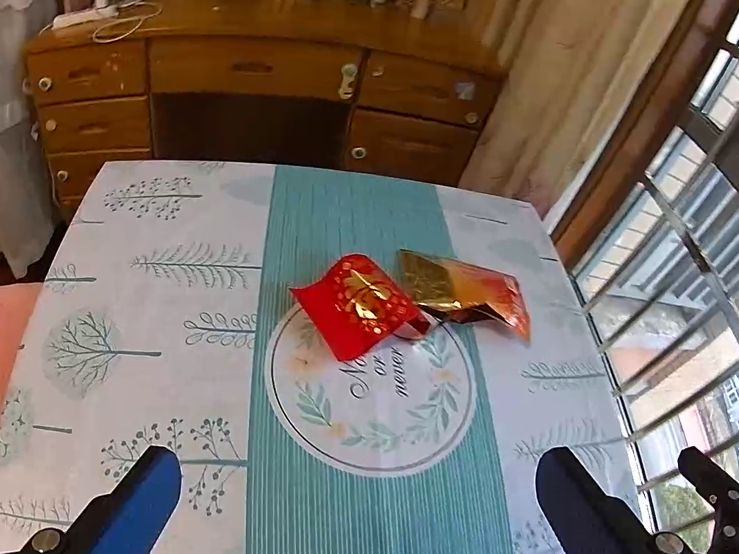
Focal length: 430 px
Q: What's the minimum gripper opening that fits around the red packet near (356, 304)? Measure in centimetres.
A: 8.4
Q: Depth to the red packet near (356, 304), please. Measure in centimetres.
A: 40.2
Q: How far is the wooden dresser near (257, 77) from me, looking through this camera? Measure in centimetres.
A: 81.6
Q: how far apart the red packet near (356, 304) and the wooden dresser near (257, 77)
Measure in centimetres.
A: 71.4
